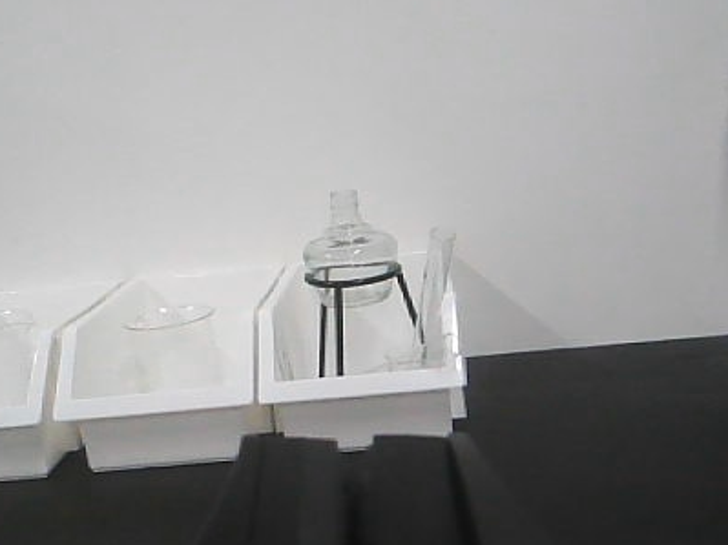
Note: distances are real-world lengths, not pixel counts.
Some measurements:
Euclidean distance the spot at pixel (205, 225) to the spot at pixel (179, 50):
16.9 cm
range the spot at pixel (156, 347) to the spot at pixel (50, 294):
23.5 cm
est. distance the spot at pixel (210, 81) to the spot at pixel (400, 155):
19.4 cm
